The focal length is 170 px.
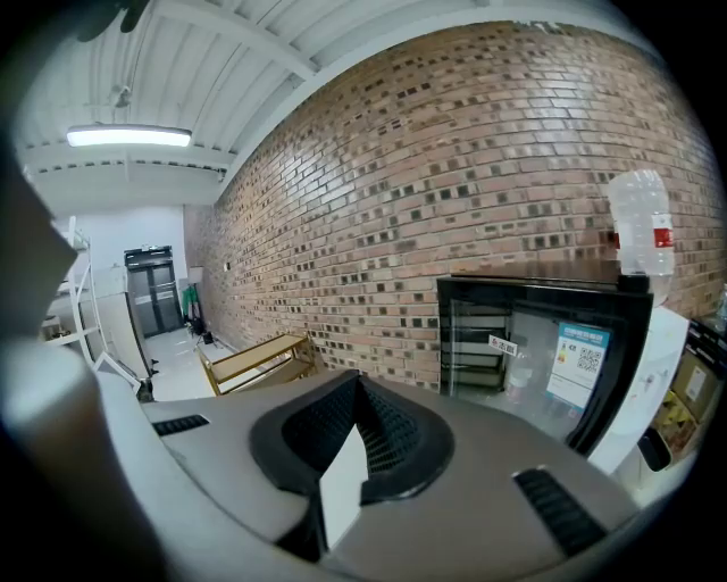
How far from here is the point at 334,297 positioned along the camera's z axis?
1.02 metres

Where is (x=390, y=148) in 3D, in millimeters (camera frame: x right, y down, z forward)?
(141, -647, 696)

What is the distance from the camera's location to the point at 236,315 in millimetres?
2027

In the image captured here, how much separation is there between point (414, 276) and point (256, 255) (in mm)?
1432

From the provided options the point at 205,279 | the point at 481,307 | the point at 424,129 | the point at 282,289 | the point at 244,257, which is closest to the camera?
the point at 481,307

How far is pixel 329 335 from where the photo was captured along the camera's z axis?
109.7 cm

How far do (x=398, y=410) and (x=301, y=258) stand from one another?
1.15 metres

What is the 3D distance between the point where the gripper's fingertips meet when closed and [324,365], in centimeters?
124.4

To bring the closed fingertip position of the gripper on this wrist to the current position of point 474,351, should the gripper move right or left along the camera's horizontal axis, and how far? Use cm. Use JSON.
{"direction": "right", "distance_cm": 23.7}

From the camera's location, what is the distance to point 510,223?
0.51 m

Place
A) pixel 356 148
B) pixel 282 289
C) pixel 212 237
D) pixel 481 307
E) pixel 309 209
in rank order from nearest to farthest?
1. pixel 481 307
2. pixel 356 148
3. pixel 309 209
4. pixel 282 289
5. pixel 212 237

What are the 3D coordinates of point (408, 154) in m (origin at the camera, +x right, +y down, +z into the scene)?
(0.217, -0.588, 0.661)

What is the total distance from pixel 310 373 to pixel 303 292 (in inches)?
27.25

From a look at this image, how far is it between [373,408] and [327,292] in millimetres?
977

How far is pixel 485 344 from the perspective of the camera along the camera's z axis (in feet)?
0.87

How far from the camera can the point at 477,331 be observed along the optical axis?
284 millimetres

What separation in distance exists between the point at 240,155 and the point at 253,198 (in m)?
0.84

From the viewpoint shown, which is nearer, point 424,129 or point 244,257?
point 424,129

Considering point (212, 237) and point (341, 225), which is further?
point (212, 237)

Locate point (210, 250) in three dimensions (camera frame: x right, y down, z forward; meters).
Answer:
(-2.610, -0.560, 2.398)

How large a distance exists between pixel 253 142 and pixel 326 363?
2221mm

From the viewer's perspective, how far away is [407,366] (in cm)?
83.9

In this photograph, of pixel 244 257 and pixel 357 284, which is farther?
pixel 244 257

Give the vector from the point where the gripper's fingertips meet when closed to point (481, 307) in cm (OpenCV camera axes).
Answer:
(22.4, -0.9, 16.5)

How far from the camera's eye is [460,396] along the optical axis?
13.59 inches

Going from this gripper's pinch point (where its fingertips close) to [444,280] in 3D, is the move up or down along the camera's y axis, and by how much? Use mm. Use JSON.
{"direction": "up", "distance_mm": 59}

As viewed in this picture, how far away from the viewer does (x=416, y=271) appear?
0.74 m
